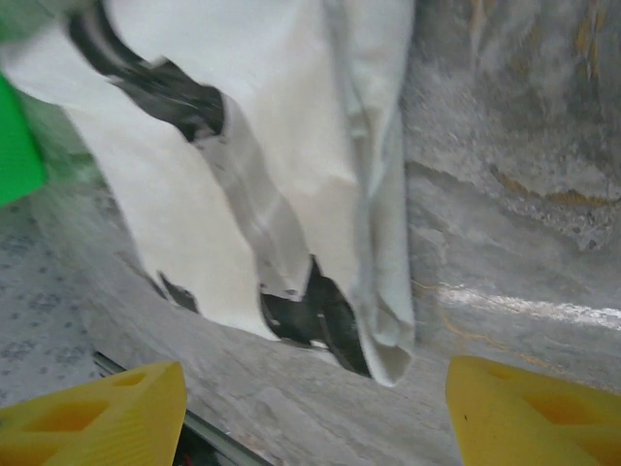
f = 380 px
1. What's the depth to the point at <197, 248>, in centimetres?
23 centimetres
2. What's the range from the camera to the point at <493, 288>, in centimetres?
16 centimetres
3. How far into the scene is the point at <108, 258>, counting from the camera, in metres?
0.46 metres
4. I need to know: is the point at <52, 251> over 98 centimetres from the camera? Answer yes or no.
no
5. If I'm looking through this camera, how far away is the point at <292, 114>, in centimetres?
15 centimetres
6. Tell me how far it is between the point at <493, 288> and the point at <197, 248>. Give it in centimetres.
16 centimetres
